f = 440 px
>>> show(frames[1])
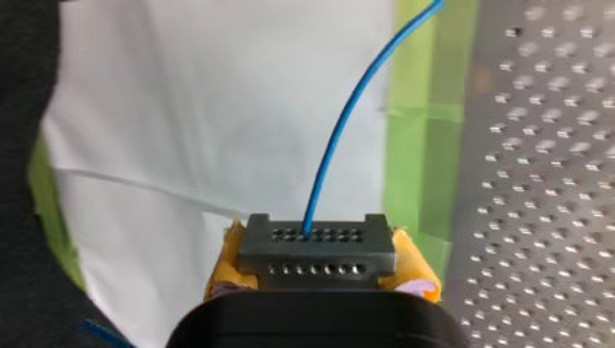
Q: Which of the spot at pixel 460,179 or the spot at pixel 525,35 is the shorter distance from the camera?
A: spot at pixel 525,35
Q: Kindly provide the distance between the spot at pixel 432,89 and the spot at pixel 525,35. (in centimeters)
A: 6.1
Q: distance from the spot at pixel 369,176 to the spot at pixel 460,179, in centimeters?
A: 6.6
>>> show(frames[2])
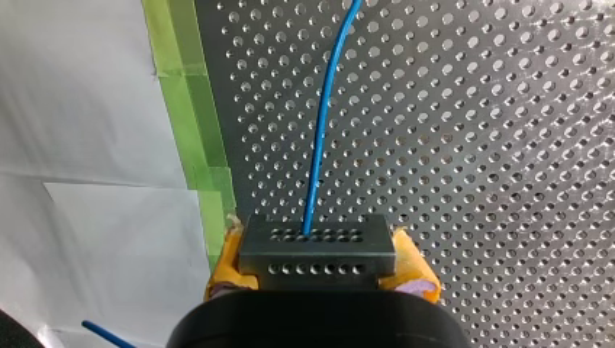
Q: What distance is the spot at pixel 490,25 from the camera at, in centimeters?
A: 34.9
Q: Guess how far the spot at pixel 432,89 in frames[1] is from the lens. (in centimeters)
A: 29.4
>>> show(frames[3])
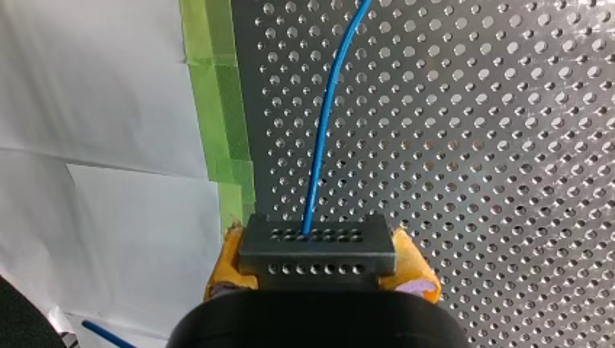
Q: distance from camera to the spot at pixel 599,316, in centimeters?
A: 41.4
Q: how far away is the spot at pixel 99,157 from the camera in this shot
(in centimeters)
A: 49.5
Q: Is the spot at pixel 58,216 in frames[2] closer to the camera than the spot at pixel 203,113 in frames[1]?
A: nope
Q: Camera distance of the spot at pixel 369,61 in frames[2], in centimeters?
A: 37.7
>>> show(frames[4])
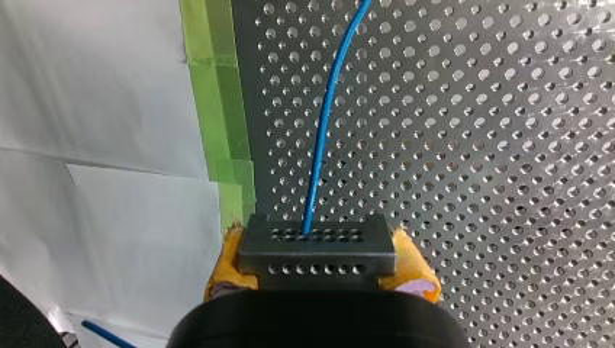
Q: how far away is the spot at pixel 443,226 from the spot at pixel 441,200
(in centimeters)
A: 2.7
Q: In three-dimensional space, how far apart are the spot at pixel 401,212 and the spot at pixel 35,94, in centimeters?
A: 41.8
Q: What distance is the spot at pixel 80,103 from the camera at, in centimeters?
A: 47.2
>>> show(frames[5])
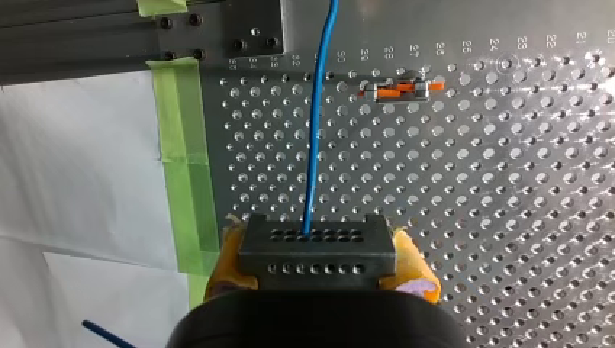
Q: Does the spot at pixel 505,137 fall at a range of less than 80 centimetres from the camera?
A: yep
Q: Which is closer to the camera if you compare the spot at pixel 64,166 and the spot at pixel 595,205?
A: spot at pixel 595,205
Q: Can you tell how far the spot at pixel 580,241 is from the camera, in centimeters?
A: 35.7
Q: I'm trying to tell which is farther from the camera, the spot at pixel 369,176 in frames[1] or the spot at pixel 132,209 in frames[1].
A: spot at pixel 132,209 in frames[1]
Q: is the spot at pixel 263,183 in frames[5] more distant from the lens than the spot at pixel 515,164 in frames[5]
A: yep
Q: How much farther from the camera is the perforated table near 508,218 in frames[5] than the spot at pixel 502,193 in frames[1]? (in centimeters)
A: 6.2
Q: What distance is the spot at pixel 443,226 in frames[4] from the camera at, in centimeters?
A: 41.7
